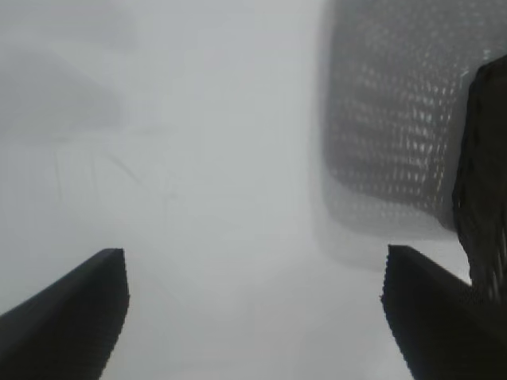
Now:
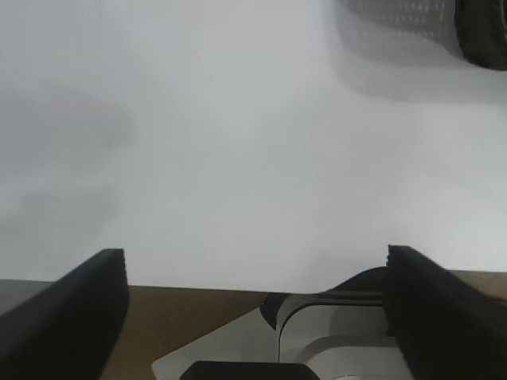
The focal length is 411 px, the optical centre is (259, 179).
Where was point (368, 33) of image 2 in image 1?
[357, 206]
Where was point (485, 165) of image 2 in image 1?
hidden
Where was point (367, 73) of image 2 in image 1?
[353, 247]
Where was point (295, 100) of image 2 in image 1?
[278, 275]
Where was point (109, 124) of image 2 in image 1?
hidden
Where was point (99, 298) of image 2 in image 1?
on the gripper
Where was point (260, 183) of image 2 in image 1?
[242, 354]
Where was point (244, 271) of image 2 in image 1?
out of view
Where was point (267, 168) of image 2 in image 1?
[249, 340]
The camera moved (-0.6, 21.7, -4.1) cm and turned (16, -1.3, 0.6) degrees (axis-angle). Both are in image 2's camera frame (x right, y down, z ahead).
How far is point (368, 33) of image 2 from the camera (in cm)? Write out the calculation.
In image 1: (357, 206)
Lens distortion: small
Corrected for the turn = (357, 206) rotated by (-16, 1.3, -0.6) degrees = (374, 326)
Disparity in y = 326 - 33 = 293 px
Pixels from centre = 326 - 179 = 147 px
Depth = (focal length * move down - pixels from centre * move ahead) / disparity = (411 * 21.7 - 147 * (-4.1)) / 293 = (8918.7 - (-602.7)) / 293 = 9521.4 / 293 = 32.5 cm
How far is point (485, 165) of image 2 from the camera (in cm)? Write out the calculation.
In image 1: hidden, so can't triangulate
Estimated depth: about 32.2 cm
